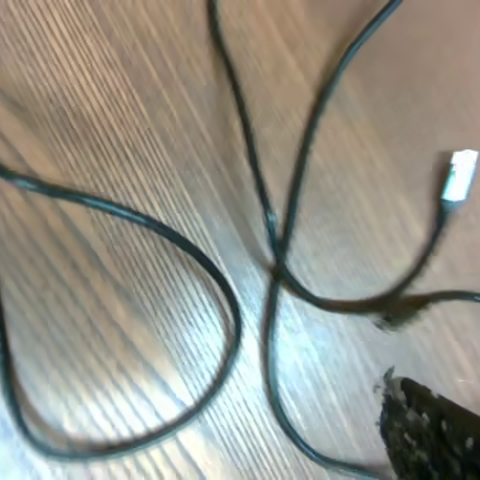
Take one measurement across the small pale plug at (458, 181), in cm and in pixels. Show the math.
Physical span ≈ 3.5 cm
Opposite edges: (451, 212), (467, 150)
Apparent span = √((467 - 451)² + (212 - 150)²) = 64 px
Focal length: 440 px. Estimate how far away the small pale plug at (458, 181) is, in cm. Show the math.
Depth = focal length × physical span / apparent span = 440 × 3.5 / 64 = 24.1 cm
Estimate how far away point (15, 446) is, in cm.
20.3
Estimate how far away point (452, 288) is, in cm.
24.6
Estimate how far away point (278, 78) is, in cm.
23.3
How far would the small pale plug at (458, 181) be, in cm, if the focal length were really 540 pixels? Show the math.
Depth = focal length × physical span / apparent span = 540 × 3.5 / 64 = 29.5 cm
